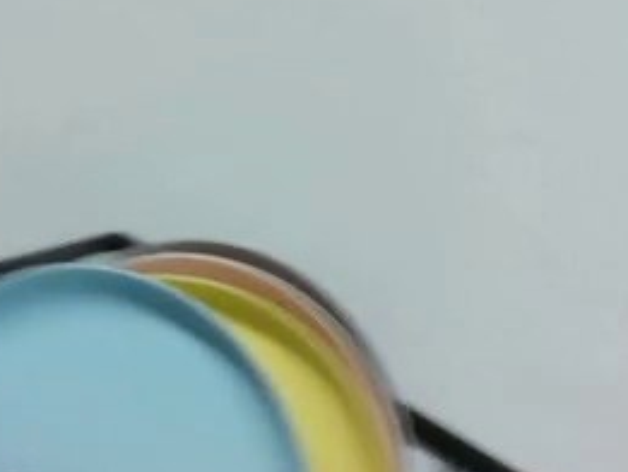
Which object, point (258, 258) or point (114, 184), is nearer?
point (258, 258)

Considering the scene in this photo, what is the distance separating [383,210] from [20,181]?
210mm

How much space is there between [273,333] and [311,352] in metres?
0.02

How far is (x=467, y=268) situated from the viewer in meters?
0.69

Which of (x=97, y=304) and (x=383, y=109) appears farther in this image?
(x=383, y=109)

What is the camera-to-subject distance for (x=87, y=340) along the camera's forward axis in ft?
1.82

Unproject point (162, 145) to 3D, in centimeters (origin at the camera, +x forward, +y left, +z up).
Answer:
(74.3, 7.8, 4.6)

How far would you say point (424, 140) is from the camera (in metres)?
0.69

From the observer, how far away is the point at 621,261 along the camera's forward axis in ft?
2.18

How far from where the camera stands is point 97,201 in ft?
2.51

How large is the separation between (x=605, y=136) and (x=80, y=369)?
25.6 cm

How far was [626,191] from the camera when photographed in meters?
0.66

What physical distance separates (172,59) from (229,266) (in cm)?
19.1

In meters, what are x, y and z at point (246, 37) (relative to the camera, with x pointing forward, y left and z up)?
(0.712, 0.033, 0.098)

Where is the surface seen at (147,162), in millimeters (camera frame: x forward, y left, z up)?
(749, 86, 38)

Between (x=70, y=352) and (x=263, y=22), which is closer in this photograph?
(x=70, y=352)

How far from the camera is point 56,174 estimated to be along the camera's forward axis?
2.536 feet

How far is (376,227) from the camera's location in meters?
0.71

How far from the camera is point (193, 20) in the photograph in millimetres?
721

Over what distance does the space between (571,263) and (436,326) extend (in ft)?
0.23

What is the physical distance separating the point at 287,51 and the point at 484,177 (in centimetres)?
11.3
